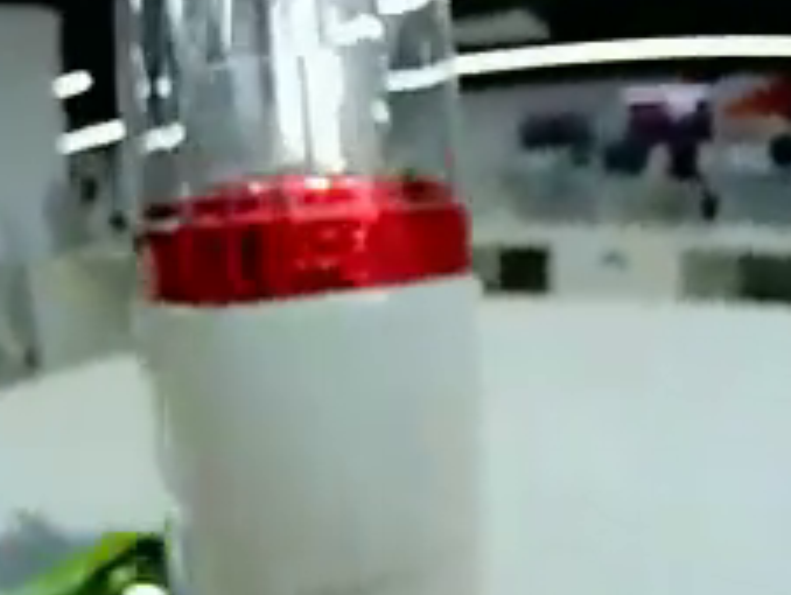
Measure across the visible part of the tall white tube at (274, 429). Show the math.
True size ≈ 3.5 cm
Edges: (161, 437), (476, 417)
Size in pixels = sqrt((476 - 161)^2 + (437 - 417)^2) = 316 px
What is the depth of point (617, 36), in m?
4.110
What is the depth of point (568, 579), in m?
0.243
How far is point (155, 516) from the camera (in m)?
0.321
